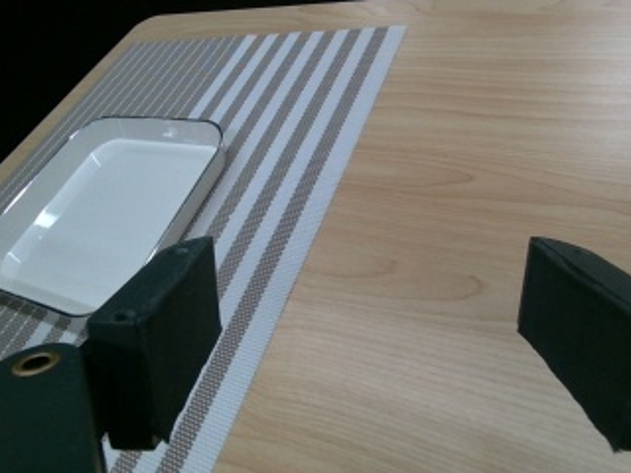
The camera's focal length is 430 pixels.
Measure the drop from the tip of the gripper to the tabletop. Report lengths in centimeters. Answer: 8.9 cm
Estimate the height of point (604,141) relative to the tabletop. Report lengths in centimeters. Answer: 0.0 cm
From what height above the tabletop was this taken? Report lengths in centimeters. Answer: 18.3 cm
